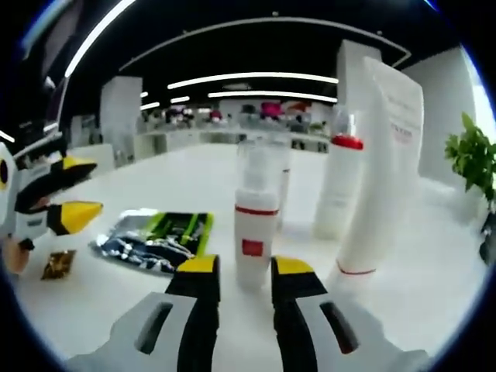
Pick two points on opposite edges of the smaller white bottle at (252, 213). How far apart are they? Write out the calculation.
True span ≈ 2.7 cm
Edge pixels: (235, 213), (276, 215)
Span in pixels = sqrt((276 - 235)^2 + (215 - 213)^2) = 41 px
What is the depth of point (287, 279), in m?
0.08
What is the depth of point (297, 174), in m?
0.46
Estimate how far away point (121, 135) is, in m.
3.04
